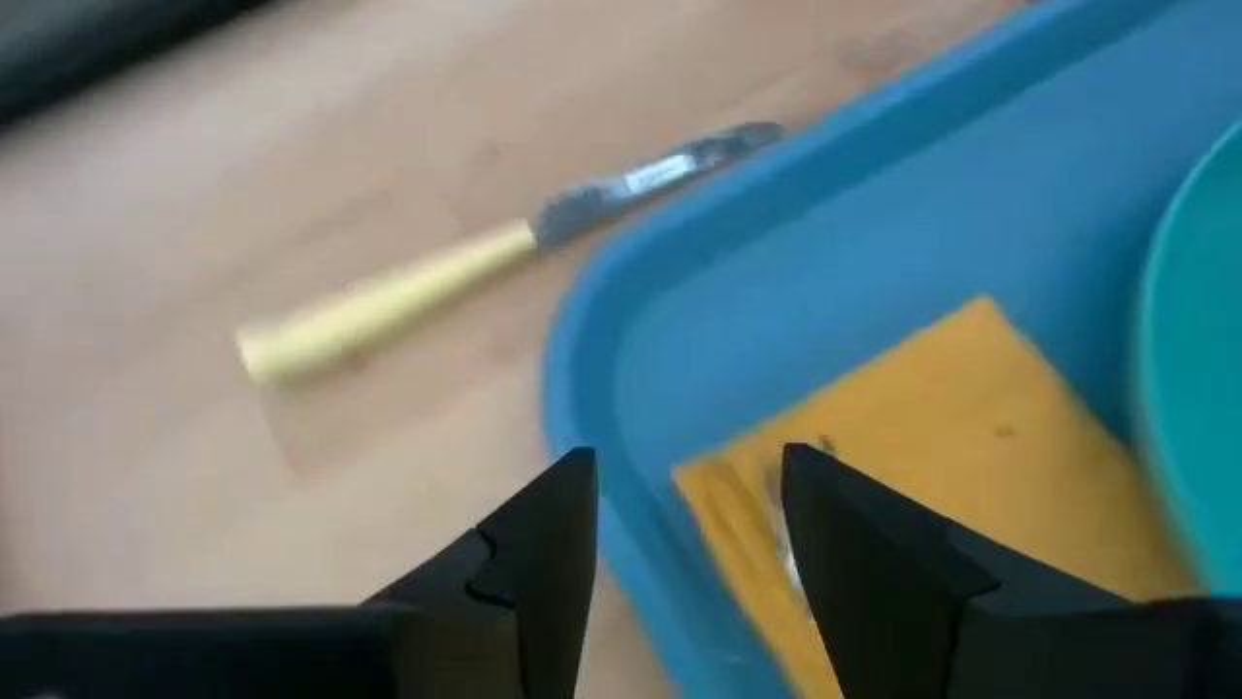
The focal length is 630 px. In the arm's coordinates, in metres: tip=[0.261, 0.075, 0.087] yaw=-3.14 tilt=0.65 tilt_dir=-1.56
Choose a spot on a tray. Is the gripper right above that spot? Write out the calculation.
Tray: at (980, 183)
Spot straight below the gripper: (662, 505)
Offset right in the picture: about 0.118 m
Offset up in the picture: about 0.114 m
Picture right, in the arm's axes = (cos(yaw), sin(yaw)) = (cos(-3.14), sin(-3.14)) = (-1.000, -0.002)
Picture up, in the arm's axes = (-sin(yaw), cos(yaw)) = (0.002, -1.000)
Move = offset right * picture right + offset up * picture up = 0.118 * (-1.000, -0.002) + 0.114 * (0.002, -1.000) = (-0.118, -0.114) m
New position = tip + move = (0.261, 0.075) + (-0.118, -0.114) = (0.143, -0.039) m
Length of the move = sqrt((-0.118)^2 + (-0.114)^2) = 0.164 m
Lined up (within 0.02 m)? 0.164 >= 0.02, so no
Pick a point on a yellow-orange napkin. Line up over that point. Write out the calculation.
Yellow-orange napkin: at (959, 420)
Spot straight below the gripper: (662, 505)
Offset right in the picture: about 0.090 m
Offset up in the picture: about 0.024 m
Picture right, in the arm's axes = (cos(yaw), sin(yaw)) = (cos(-3.14), sin(-3.14)) = (-1.000, -0.002)
Picture up, in the arm's axes = (-sin(yaw), cos(yaw)) = (0.002, -1.000)
Move = offset right * picture right + offset up * picture up = 0.090 * (-1.000, -0.002) + 0.024 * (0.002, -1.000) = (-0.090, -0.024) m
New position = tip + move = (0.261, 0.075) + (-0.090, -0.024) = (0.171, 0.051) m
Length of the move = sqrt((-0.090)^2 + (-0.024)^2) = 0.093 m
Lined up to begin with (within 0.02 m)? 0.093 >= 0.02, so no
